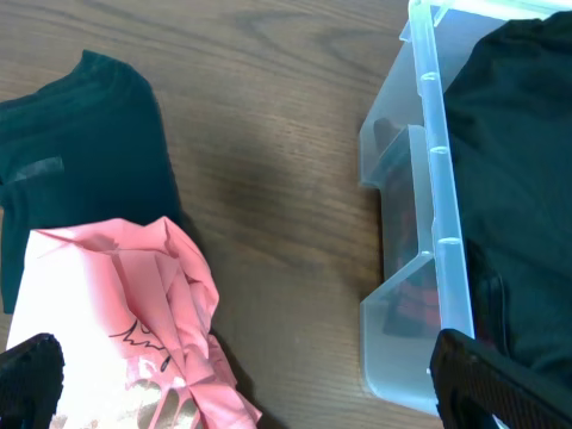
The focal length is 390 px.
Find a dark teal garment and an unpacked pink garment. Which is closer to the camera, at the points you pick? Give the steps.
Dark teal garment: pixel (67, 148), depth ≈ 28.4 cm
Unpacked pink garment: pixel (118, 292), depth ≈ 21.4 cm
Compare the depths: 21.4 < 28.4
Closer: unpacked pink garment
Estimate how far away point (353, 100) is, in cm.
38.0
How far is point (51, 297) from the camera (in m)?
0.212
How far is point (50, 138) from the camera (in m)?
0.285
